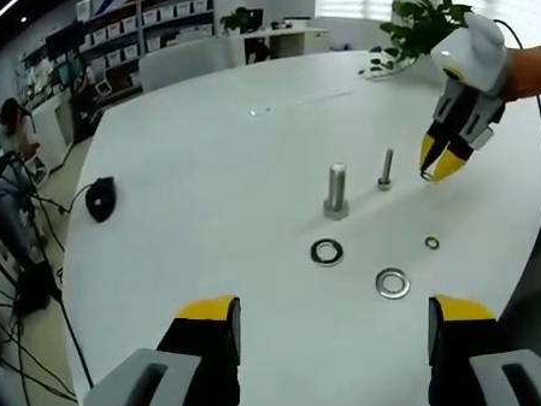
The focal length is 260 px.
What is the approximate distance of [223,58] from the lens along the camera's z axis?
957 millimetres

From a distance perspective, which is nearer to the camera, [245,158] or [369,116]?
[245,158]

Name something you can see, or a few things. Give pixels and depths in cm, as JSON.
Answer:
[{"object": "small bolt", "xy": [386, 168], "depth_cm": 31.4}, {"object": "white table", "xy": [207, 134], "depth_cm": 52.0}, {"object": "large bolt", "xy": [335, 193], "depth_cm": 28.5}, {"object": "small washer", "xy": [431, 243], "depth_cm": 25.1}]

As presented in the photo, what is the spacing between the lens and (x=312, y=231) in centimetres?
29.4

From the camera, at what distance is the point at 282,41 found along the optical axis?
109.75 inches

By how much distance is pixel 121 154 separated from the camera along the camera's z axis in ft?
1.687

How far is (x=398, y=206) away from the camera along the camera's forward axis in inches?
11.94

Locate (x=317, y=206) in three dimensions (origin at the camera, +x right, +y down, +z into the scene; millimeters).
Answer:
(60, 5, 323)

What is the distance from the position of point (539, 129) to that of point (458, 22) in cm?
47.8

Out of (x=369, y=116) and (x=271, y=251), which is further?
(x=369, y=116)

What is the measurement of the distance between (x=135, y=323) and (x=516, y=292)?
1.382 feet

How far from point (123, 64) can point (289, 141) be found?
4.173 m

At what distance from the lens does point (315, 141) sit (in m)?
0.448

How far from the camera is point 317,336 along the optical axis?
202mm

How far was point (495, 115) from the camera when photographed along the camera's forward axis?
18.0 centimetres

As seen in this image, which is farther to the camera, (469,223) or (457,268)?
(469,223)

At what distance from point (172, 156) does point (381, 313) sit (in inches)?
17.33

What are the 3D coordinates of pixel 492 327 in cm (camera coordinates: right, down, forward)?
(7.5, 4.7, 5.7)
